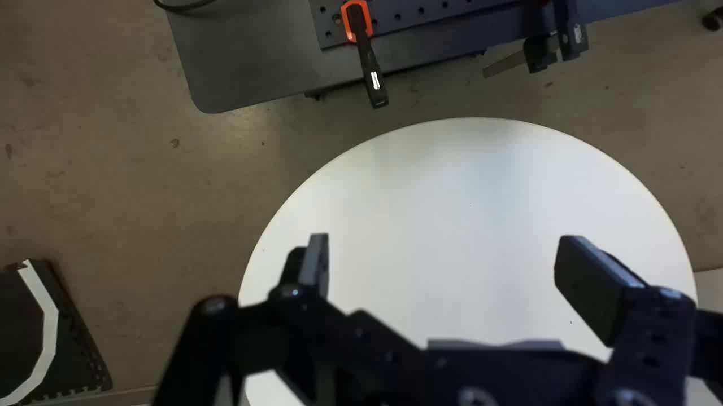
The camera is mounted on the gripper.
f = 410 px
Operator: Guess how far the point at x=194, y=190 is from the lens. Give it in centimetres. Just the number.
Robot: 145.2
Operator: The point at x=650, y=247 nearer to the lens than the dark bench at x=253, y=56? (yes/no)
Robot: Yes
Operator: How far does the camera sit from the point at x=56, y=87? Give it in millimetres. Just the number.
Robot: 1397
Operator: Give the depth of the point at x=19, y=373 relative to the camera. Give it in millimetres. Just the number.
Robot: 1626
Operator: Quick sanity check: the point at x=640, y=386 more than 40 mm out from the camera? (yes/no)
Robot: Yes
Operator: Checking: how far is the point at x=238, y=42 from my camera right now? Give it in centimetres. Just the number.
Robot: 49.3
